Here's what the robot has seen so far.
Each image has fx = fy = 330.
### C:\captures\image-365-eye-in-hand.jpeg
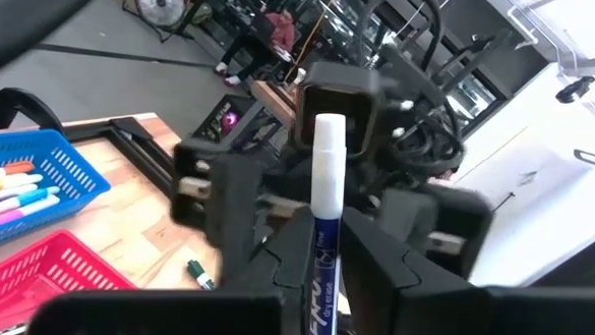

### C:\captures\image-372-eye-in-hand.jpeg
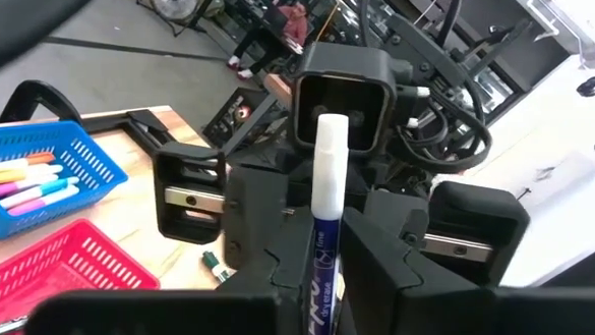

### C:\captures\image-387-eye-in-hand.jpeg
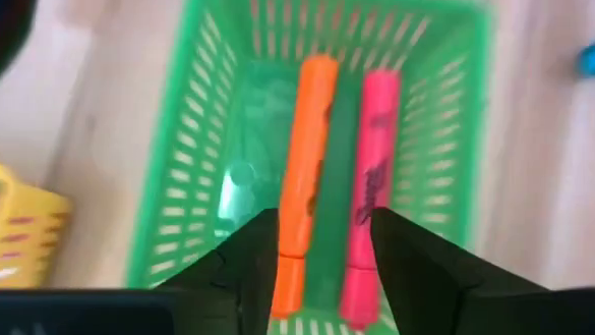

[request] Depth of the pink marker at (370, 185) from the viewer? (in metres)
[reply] 0.15
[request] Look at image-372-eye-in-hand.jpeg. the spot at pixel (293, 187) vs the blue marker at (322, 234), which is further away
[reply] spot at pixel (293, 187)
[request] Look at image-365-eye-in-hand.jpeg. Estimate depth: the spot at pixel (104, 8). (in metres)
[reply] 3.39
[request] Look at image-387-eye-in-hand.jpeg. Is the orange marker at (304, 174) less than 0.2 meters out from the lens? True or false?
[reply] true
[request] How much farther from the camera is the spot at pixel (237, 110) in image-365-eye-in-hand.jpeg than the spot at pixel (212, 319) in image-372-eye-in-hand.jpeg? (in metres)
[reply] 2.38
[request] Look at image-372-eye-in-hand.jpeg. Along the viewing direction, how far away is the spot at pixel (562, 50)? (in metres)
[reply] 3.42
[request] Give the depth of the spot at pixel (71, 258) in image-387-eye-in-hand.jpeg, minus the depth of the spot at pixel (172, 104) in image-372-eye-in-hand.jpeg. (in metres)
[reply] -2.51
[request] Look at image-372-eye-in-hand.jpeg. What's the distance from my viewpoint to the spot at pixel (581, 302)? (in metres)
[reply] 0.04
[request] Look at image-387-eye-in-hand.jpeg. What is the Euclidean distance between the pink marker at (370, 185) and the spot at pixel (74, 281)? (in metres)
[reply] 0.15
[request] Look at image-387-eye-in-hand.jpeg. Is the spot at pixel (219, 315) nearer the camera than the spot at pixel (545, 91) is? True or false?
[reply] true
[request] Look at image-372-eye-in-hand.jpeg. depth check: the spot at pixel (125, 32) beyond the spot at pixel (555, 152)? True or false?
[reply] false
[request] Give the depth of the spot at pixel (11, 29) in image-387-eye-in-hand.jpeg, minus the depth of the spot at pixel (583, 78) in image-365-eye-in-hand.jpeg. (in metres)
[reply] -3.16
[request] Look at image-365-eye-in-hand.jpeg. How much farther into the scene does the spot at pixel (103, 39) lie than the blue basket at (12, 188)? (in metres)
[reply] 2.49
